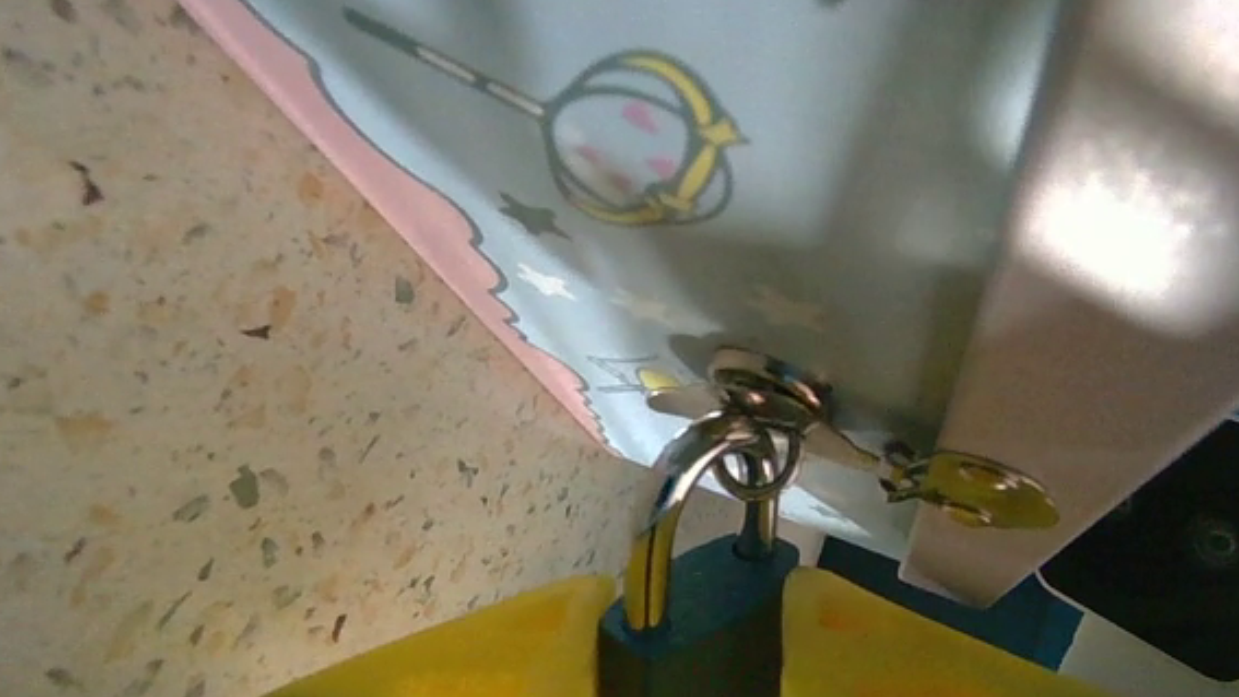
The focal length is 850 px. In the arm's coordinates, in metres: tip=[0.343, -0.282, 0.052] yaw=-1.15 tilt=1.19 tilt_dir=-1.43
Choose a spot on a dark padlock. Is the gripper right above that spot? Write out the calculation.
Dark padlock: at (691, 634)
Going straight down, the gripper lands at: (391, 500)
Error right in the image ≈ -0.006 m (as if seen from straight overhead; perspective puts the point's pixel right of the landing spot)
Error up in the image ≈ 0.011 m (as if seen from straight overhead; perspective puts the point's pixel below the landing spot)
Image right, in the arm's axes = (cos(yaw), sin(yaw)) = (cos(-1.15), sin(-1.15)) = (0.408, -0.913)
Image up, in the arm's axes = (-sin(yaw), cos(yaw)) = (0.913, 0.408)
Move = error right * image right + error up * image up = -0.006 * (0.408, -0.913) + 0.011 * (0.913, 0.408) = (0.008, 0.010) m
New position = tip + move = (0.343, -0.282) + (0.008, 0.010) = (0.351, -0.272) m
Length of the move = sqrt(0.008^2 + 0.010^2) = 0.013 m
Lined up (within 0.02 m)? 0.013 < 0.02, so yes
